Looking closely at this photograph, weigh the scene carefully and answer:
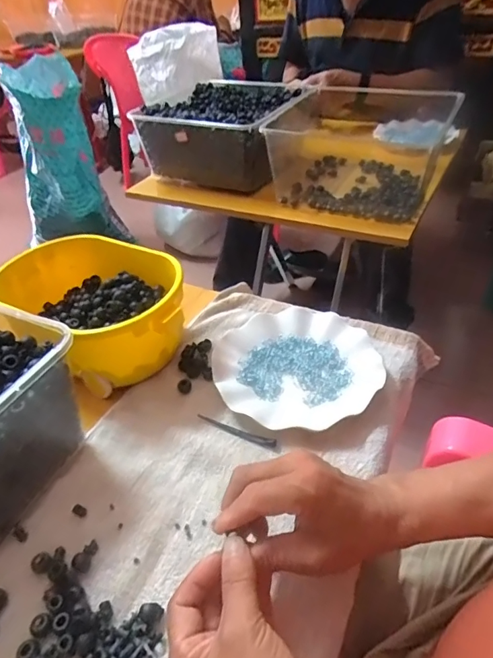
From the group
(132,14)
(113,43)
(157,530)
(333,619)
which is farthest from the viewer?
(132,14)

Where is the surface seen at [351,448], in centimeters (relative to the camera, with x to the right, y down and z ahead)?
(10.1, 11.5, 44.9)

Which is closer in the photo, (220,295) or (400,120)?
(220,295)

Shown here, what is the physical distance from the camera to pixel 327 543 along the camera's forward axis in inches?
12.38

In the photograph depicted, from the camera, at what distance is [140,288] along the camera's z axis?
574 millimetres

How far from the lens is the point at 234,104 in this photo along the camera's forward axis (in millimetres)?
1027

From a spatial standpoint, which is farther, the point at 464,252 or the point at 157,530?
the point at 464,252

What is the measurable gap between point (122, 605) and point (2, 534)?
0.447 feet

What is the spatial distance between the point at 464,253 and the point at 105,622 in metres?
2.04

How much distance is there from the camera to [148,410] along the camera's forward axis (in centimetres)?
50.7

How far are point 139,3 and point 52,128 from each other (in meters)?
0.78

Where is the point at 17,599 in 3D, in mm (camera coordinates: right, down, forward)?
(-181, 214, 369)

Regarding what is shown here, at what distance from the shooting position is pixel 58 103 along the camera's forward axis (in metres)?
1.35

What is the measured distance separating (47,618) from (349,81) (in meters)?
1.15

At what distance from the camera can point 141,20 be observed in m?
1.88

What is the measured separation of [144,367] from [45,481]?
0.492 ft

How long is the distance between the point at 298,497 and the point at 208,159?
0.78 m

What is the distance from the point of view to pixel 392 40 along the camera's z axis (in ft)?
3.97

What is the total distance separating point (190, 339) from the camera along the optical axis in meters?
0.60

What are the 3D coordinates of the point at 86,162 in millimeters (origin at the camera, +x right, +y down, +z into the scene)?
(-533, -554, 1555)

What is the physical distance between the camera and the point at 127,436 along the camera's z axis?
0.48 meters

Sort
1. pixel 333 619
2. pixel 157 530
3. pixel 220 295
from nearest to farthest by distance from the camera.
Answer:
pixel 333 619 → pixel 157 530 → pixel 220 295

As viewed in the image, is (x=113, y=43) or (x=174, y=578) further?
(x=113, y=43)
